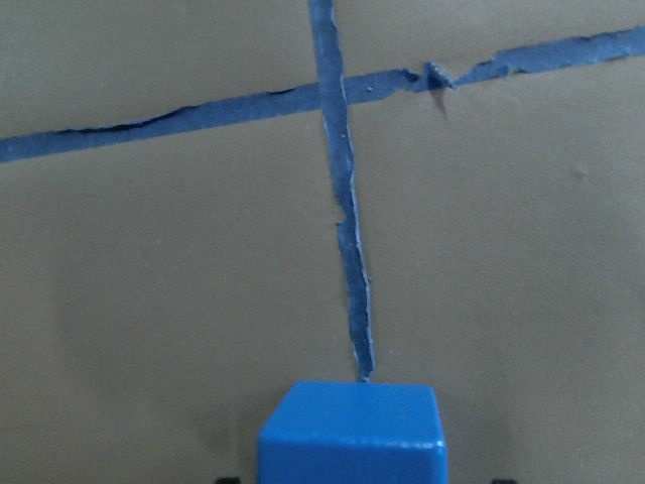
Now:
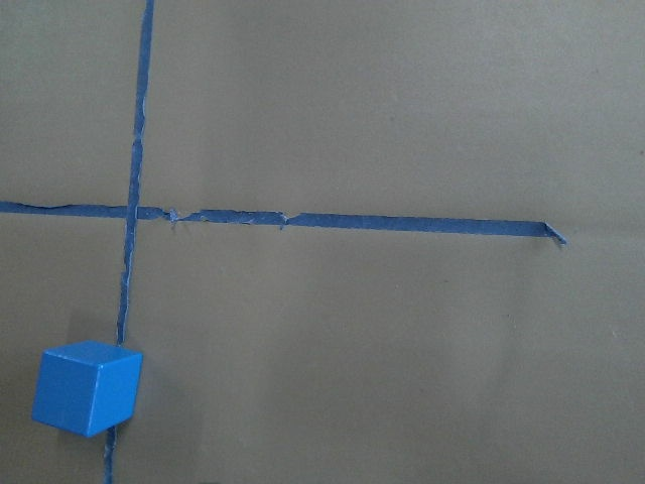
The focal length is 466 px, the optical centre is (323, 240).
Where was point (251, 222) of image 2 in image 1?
[627, 53]
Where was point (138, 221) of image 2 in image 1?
[352, 108]
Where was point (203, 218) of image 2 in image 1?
[507, 69]
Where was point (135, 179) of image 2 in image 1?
[325, 23]
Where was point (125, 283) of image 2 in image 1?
[351, 246]
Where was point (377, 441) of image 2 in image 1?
out of view
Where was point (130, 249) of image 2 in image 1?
[346, 171]
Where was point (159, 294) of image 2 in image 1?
[438, 253]
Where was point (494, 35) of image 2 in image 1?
out of view
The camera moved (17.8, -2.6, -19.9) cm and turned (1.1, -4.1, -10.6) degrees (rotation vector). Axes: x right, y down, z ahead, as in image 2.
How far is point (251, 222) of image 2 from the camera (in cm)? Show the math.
Same point in image 1: (627, 53)
Lens distortion: small
Corrected for the turn = (627, 53) rotated by (-1.1, 4.1, 10.6) degrees = (705, 118)
Disparity in x = 705 - 251 = 454 px
Pixels from centre = 705 - 323 = 382 px
Depth = (focal length * move right - pixels from centre * move ahead) / disparity = (466 * 17.8 - 382 * (-19.9)) / 454 = (8294.8 - (-7601.8)) / 454 = 15896.6 / 454 = 35.0 cm
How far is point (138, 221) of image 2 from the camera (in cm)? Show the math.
Same point in image 1: (352, 108)
Lens distortion: small
Corrected for the turn = (352, 108) rotated by (-1.1, 4.1, 10.6) degrees = (408, 127)
Disparity in x = 408 - 138 = 270 px
Pixels from centre = 408 - 323 = 85 px
Depth = (focal length * move right - pixels from centre * move ahead) / disparity = (466 * 17.8 - 85 * (-19.9)) / 270 = (8294.8 - (-1691.5)) / 270 = 9986.3 / 270 = 37.0 cm
